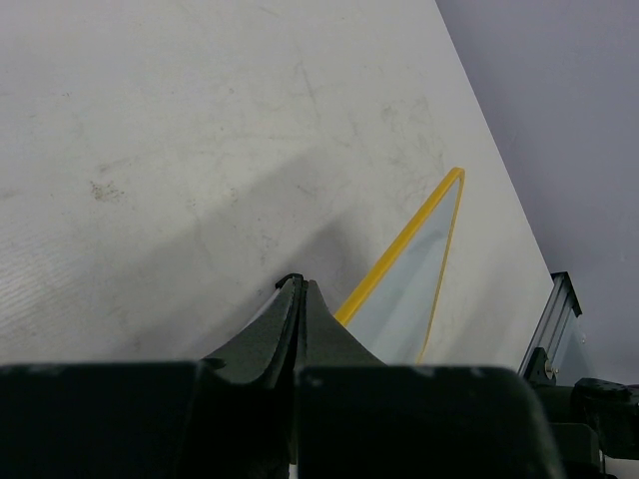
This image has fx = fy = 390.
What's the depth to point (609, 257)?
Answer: roughly 69.7 centimetres
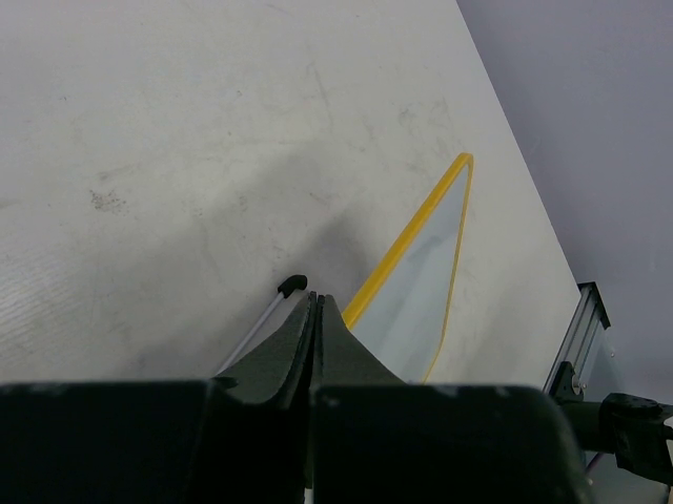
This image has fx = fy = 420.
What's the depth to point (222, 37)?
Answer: roughly 32.7 centimetres
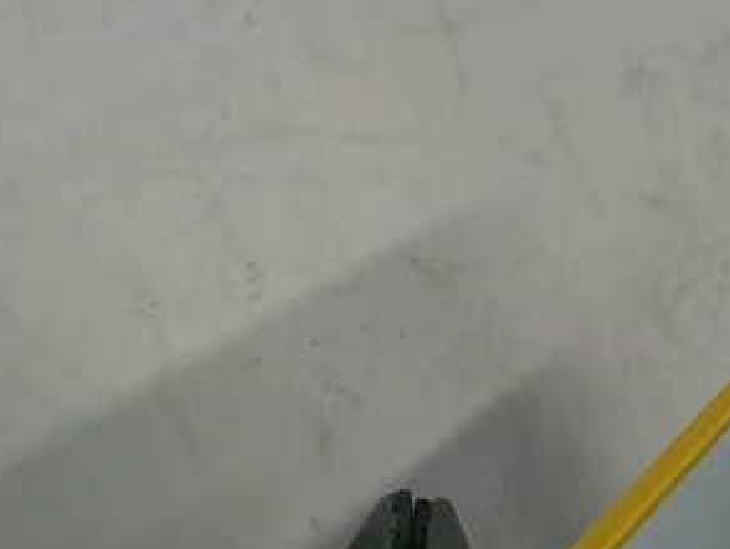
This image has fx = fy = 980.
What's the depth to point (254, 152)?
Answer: roughly 33.2 centimetres
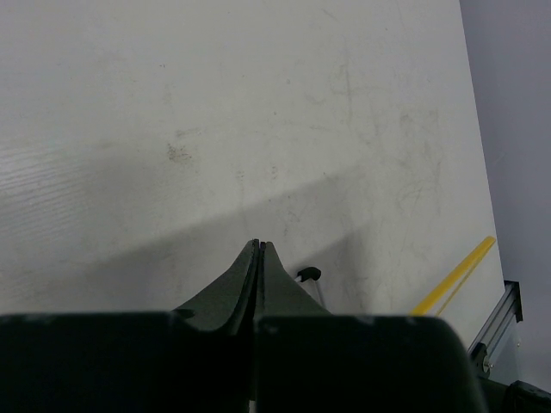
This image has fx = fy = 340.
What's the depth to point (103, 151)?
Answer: roughly 22.0 centimetres
